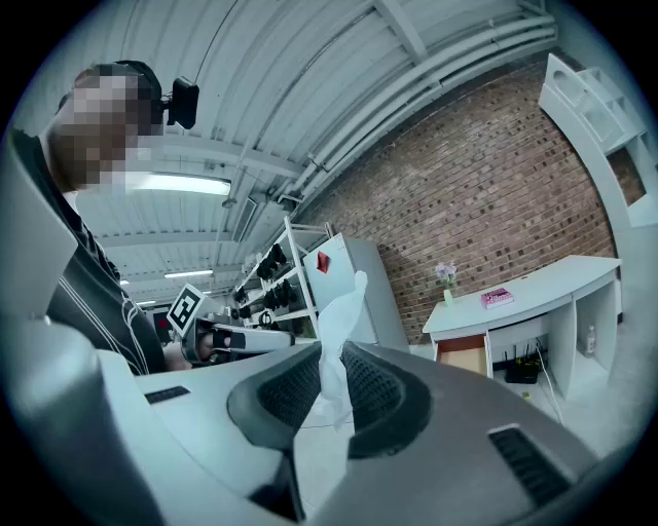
* **the spot at pixel (267,162) camera range:** 1.64m
* **depth of the spot at pixel (452,302):** 0.99m
* **the crumpled tissue at (339,329) camera depth:** 0.11m
* **distance the spot at pixel (224,219) to the crumpled tissue at (339,329):** 3.22m
* **distance the spot at pixel (206,341) to the spot at pixel (375,225):** 1.73m
* **the spot at pixel (426,184) → the spot at pixel (452,302) length:** 1.09m
* **the spot at pixel (375,225) camera depth:** 1.67m
